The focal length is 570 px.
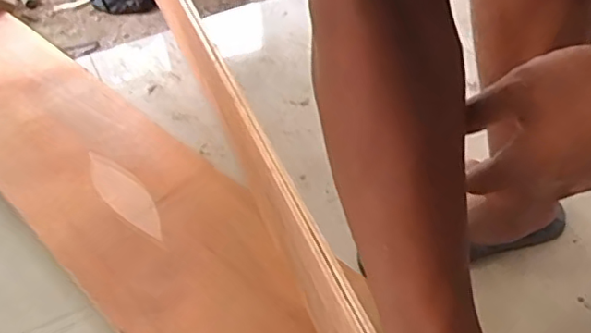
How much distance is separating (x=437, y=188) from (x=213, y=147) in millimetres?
619

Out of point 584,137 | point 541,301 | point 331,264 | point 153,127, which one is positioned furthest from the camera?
point 153,127

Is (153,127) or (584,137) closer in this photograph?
(584,137)

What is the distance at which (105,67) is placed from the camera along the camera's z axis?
1098mm

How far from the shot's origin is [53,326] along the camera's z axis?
683mm

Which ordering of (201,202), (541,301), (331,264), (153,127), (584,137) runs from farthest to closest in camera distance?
(153,127), (201,202), (541,301), (331,264), (584,137)

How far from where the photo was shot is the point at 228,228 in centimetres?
75.8

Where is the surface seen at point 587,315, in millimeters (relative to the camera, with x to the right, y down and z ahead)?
(327, 166, 623)

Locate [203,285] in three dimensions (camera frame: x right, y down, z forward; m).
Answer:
(-0.109, 0.142, 0.680)

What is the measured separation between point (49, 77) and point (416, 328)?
3.097 feet

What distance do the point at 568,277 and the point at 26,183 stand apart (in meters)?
0.73

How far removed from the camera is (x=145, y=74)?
1069 mm

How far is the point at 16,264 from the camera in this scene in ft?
2.56

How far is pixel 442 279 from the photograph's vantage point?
1.003 ft

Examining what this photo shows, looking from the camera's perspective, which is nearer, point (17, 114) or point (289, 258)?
point (289, 258)

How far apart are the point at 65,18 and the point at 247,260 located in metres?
0.91

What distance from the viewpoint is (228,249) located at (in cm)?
73.1

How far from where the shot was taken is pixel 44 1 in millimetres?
1411

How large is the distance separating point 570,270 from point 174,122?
626 mm

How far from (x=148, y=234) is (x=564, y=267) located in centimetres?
52.5

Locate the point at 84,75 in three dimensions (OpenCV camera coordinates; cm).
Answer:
(-38.7, -16.6, 107.2)

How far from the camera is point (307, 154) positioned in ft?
2.83

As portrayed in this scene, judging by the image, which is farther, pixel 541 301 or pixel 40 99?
pixel 40 99
